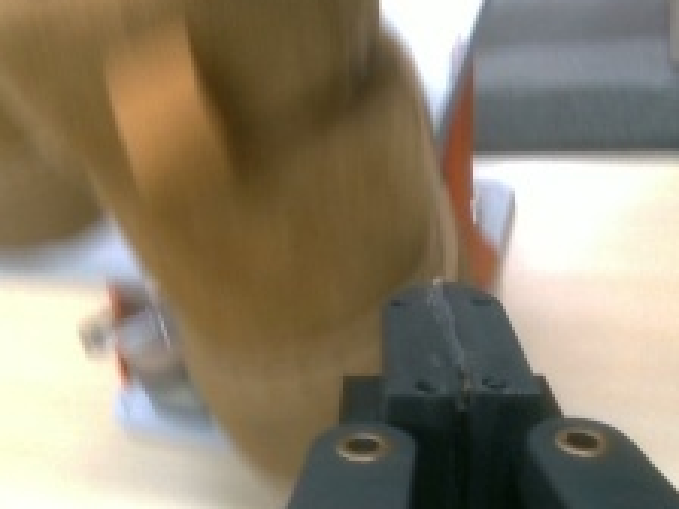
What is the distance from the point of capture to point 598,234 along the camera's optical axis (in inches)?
17.92

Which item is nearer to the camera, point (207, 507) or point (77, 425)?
point (207, 507)

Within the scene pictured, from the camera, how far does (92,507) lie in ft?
1.358

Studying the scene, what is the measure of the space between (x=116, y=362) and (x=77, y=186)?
0.757 ft

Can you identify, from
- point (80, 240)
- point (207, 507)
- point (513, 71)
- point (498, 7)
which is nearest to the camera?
point (80, 240)

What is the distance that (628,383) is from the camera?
370 mm

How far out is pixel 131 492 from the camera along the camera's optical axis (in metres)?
0.414

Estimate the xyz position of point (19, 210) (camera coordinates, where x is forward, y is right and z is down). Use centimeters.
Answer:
(29.9, -14.1, -1.9)

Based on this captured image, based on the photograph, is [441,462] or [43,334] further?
[43,334]

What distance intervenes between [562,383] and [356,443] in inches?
13.40

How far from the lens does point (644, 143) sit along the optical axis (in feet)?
4.721

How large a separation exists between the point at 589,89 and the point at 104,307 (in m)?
1.415

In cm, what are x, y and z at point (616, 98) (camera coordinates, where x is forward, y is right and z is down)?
(156.3, 66.5, -37.3)

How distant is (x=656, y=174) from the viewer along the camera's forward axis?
1.574ft

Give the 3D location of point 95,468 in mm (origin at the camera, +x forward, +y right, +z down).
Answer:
(434, -160, 141)

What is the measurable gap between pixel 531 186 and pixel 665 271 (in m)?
0.125

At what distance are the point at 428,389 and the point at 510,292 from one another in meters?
0.375

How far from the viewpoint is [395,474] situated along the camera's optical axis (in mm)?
67

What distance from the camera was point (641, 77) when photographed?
159.7 cm

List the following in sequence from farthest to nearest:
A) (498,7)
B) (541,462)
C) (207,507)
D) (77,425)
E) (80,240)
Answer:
(498,7) > (77,425) > (207,507) > (80,240) > (541,462)

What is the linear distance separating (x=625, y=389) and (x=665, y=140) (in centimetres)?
124.0

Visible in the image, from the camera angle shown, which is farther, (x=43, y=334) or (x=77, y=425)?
(x=43, y=334)

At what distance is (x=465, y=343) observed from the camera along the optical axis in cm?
9.2
